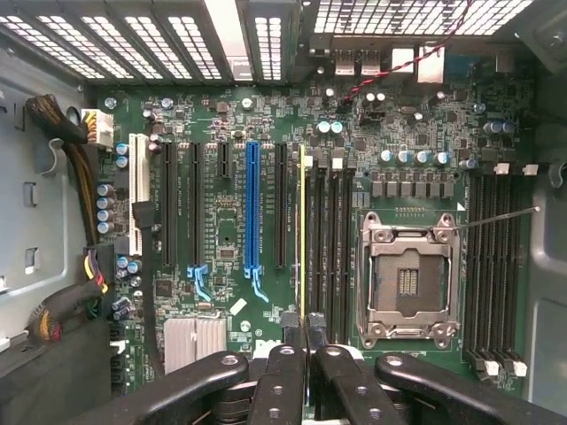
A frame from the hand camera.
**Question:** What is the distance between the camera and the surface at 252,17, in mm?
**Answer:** Approximately 160 mm

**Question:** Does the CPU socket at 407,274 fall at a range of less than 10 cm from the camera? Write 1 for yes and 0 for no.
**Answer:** 0

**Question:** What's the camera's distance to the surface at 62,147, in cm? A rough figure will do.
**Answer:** Approximately 23 cm

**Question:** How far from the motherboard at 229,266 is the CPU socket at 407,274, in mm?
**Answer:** Approximately 133 mm

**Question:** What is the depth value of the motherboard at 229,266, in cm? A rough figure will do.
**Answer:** Approximately 26 cm

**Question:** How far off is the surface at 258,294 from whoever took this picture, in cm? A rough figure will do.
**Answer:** Approximately 25 cm

